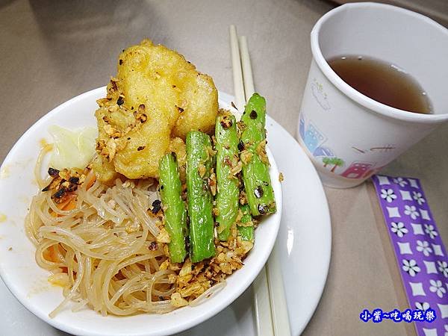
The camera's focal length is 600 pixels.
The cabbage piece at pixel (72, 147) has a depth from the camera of 288 mm.
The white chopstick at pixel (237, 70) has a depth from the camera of 335 mm.
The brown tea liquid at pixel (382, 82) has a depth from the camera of 328 mm.
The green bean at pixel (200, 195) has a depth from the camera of 255 mm.
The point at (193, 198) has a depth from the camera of 254 mm.
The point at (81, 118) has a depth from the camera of 294 mm.
